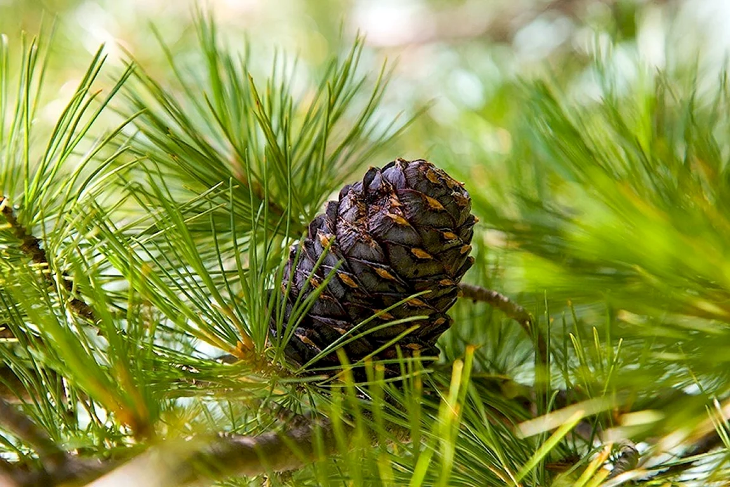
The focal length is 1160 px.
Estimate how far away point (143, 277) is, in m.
0.31
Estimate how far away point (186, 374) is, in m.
0.33
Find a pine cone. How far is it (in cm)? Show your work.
Location: (381, 264)
Opposite edges: (303, 364), (449, 176)
Apparent span = √((449 − 303)² + (364 − 176)²) = 238 px
True span ≈ 7.0 cm
Depth = focal length × true span / apparent span = 1160 × 7.0 / 238 = 34.1 cm
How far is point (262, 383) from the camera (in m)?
0.34
